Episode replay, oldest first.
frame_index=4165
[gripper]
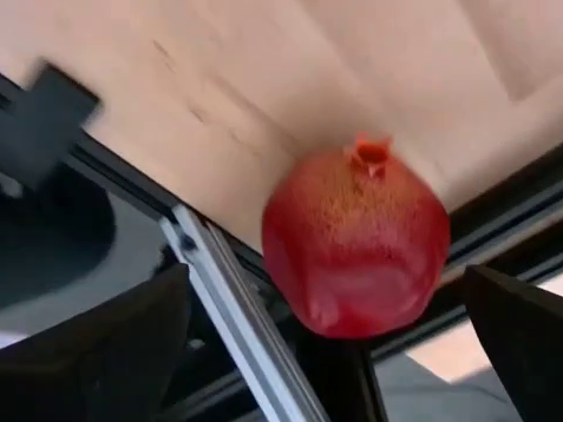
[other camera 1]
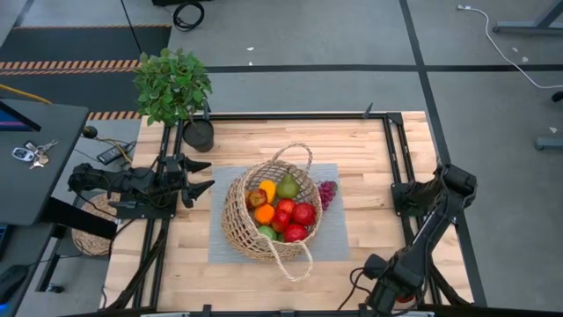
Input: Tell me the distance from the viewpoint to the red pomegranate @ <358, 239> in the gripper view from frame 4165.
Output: 14.5 centimetres.
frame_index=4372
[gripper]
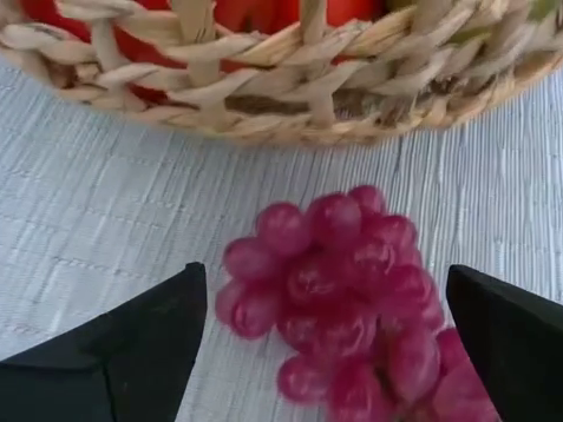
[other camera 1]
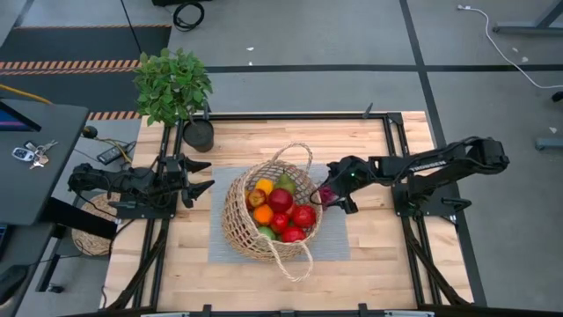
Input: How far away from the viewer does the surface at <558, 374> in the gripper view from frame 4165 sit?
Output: Its depth is about 7.1 centimetres.
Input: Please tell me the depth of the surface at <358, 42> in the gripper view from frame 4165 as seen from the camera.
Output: Close to 14.7 centimetres.
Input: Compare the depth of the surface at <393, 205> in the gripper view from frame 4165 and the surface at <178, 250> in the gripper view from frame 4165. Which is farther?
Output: That would be the surface at <178, 250> in the gripper view from frame 4165.
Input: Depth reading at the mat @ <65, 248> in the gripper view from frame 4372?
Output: The mat @ <65, 248> in the gripper view from frame 4372 sits about 17.3 centimetres away.
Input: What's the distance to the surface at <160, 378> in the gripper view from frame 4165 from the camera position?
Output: It's roughly 8.8 centimetres from the lens.
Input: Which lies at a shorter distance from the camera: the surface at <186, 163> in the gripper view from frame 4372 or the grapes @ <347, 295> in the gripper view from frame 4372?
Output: I'd say the grapes @ <347, 295> in the gripper view from frame 4372.
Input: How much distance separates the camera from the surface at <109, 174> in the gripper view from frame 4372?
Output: The surface at <109, 174> in the gripper view from frame 4372 sits about 18.8 centimetres away.
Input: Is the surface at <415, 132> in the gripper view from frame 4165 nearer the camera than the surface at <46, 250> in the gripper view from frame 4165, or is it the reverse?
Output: The surface at <415, 132> in the gripper view from frame 4165 is closer to the camera.
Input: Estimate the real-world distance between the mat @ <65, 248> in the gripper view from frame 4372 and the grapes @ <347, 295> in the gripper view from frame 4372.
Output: Looks like 12.9 centimetres.
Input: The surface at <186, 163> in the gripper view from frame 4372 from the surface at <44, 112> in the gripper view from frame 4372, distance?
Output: Best guess: 8.2 centimetres.
